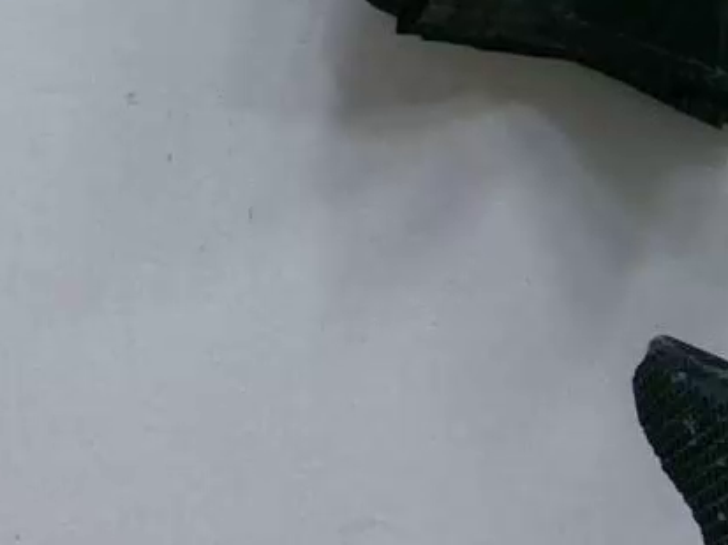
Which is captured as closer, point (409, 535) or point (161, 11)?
point (161, 11)

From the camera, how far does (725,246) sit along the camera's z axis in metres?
0.585

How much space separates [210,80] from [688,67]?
24.4 cm

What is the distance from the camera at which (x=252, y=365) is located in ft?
1.692

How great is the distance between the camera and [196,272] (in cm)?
48.9

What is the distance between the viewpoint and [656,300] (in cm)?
58.2

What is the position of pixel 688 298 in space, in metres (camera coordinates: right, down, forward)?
(0.204, 0.013, 0.589)

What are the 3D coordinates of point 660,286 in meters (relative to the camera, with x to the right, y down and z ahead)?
(0.184, 0.007, 0.580)

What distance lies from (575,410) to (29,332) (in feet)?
1.155

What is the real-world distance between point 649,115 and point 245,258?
248mm

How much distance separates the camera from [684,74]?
1.545ft

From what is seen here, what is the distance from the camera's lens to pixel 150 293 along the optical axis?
1.590 ft

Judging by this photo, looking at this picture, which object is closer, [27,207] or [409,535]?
[27,207]

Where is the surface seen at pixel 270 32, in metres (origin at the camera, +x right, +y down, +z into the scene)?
(-0.052, -0.097, 0.464)

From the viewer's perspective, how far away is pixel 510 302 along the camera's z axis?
55.3cm

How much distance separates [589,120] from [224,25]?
8.71 inches

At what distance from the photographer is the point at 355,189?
503mm

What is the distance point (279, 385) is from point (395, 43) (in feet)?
0.547

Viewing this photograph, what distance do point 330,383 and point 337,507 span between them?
2.72 inches

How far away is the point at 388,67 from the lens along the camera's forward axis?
48.9cm
